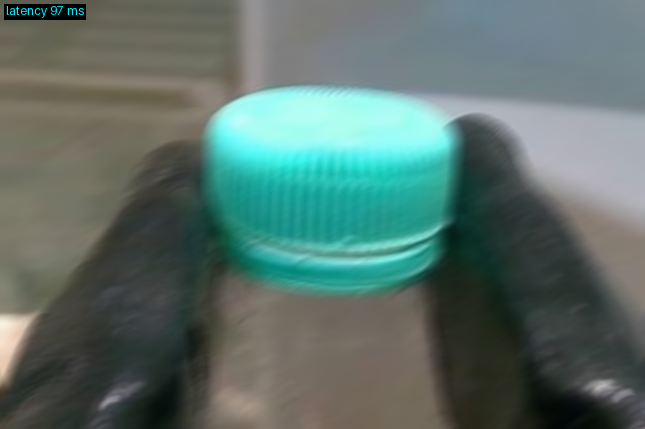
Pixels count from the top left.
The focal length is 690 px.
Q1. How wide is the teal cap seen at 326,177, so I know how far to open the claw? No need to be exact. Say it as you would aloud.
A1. Three centimetres

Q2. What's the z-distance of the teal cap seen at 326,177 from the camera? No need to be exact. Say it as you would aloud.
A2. Seven centimetres

